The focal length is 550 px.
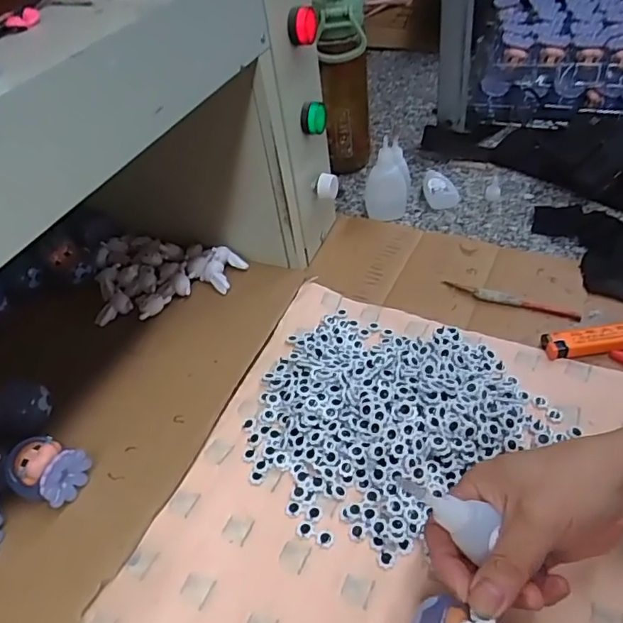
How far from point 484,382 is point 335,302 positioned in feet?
0.52

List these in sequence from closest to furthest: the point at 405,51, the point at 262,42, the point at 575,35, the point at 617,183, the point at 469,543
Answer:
the point at 469,543 < the point at 262,42 < the point at 617,183 < the point at 575,35 < the point at 405,51

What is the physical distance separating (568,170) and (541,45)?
19.9cm

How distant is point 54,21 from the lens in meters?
0.32

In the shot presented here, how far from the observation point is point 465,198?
624 millimetres

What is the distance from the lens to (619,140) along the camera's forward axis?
0.57 metres

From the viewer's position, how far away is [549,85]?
26.46 inches

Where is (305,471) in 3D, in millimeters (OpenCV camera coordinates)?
(-4, 114, 391)

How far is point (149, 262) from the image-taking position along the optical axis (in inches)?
21.75

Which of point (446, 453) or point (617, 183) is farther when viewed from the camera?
point (617, 183)

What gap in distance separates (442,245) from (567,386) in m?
0.20

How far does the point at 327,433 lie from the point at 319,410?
0.02 m

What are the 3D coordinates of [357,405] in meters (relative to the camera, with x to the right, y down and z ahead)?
(0.034, 0.069, 0.403)

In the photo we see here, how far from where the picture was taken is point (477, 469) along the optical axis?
1.013 ft

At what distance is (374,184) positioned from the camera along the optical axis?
58.5 cm

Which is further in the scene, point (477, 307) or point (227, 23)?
point (477, 307)

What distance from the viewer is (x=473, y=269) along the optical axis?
53.3 cm

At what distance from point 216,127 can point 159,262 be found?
15.4 centimetres

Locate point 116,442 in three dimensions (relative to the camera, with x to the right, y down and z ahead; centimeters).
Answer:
(-14.8, 9.9, 41.7)

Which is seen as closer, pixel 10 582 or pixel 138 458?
pixel 10 582

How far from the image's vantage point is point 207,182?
523 mm

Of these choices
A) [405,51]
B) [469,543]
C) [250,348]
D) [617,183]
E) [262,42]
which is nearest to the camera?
[469,543]

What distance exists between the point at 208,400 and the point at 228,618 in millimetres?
161
